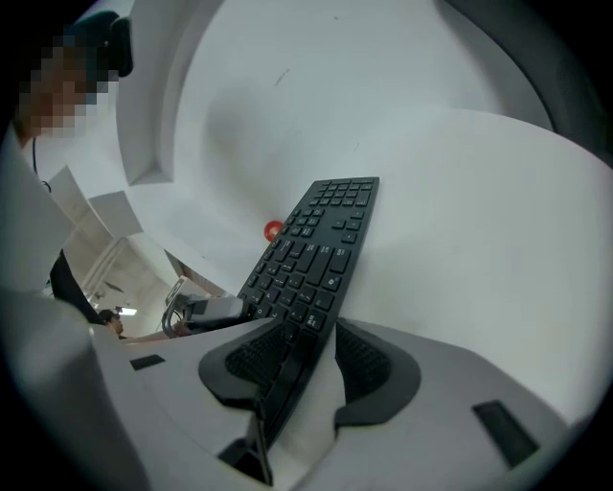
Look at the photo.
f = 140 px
When the keyboard at (x=321, y=241) and point (x=218, y=153) are compared by distance to the camera, the closer is the keyboard at (x=321, y=241).
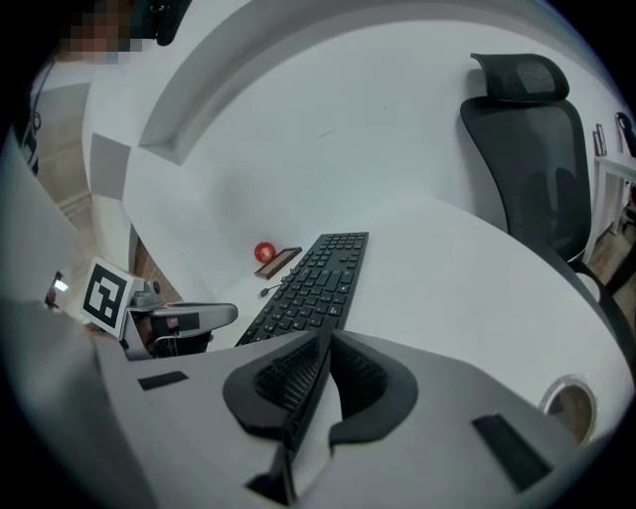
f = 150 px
When point (x=341, y=183) and the keyboard at (x=313, y=282) are compared by distance to the camera, the closer is the keyboard at (x=313, y=282).
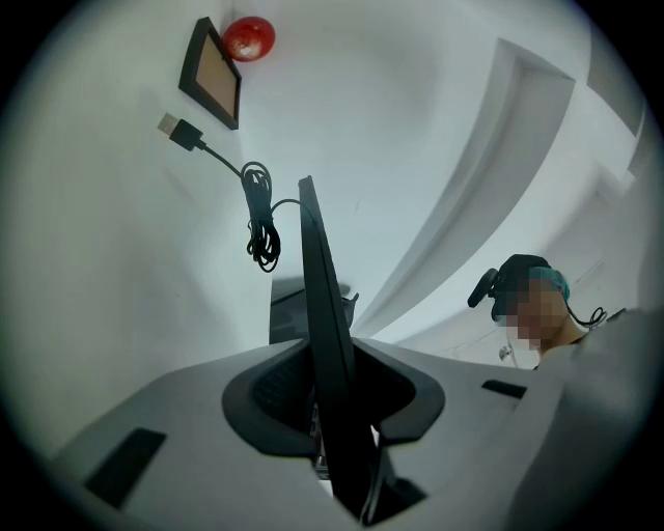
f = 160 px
When point (x=402, y=156) and point (x=411, y=260) are compared by distance to the camera, the closer is point (x=402, y=156).
